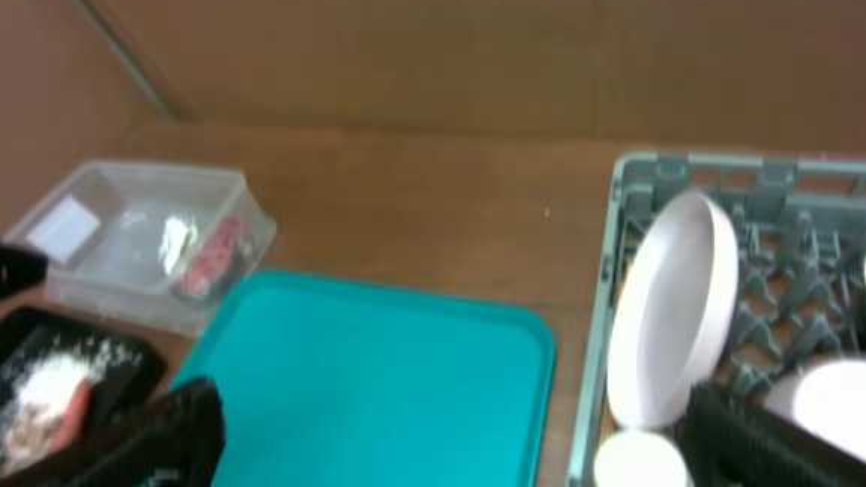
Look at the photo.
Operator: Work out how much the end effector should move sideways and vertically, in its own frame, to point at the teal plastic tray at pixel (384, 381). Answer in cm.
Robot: left by 7.2 cm / down by 28.7 cm
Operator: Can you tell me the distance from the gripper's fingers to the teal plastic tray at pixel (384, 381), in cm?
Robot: approximately 43.8 cm
